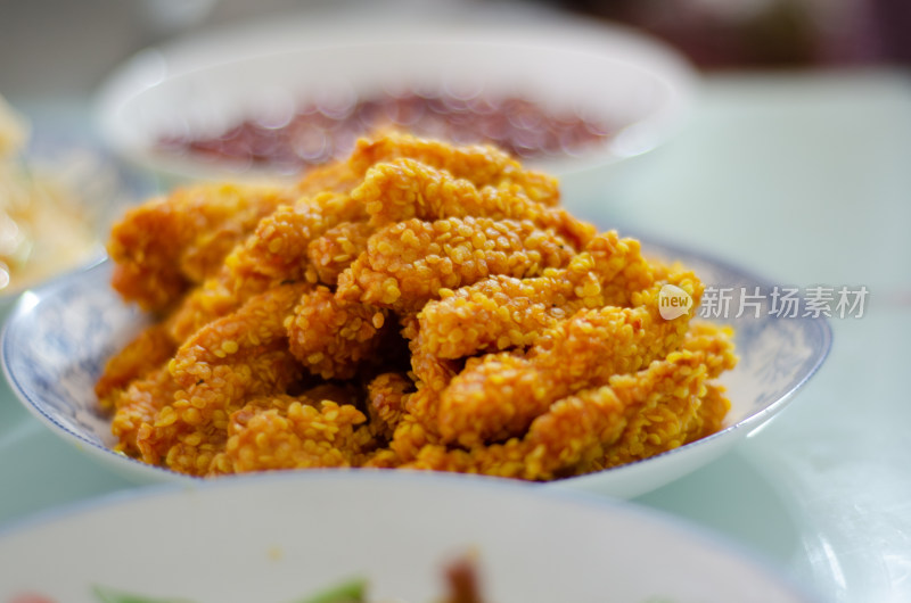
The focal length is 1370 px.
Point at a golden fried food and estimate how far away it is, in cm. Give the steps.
Location: (407, 329)
Edge pixels: (120, 288), (730, 338)
Size in the image = sqrt((730 - 120)^2 + (338 - 288)^2) = 612 px
Physical size: about 14.6 cm
Distance from the camera = focal length * physical size / size in the image = 1370 * 14.6 / 612 = 32.7 cm
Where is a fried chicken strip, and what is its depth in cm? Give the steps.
Location: (608, 419)
Edge pixels: (405, 467), (733, 362)
Size in the image = sqrt((733 - 405)^2 + (467 - 362)^2) = 344 px
Physical size: about 7.7 cm
Distance from the camera = focal length * physical size / size in the image = 1370 * 7.7 / 344 = 30.7 cm
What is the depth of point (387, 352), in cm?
34.4
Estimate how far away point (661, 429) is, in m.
0.315
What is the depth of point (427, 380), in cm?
31.2
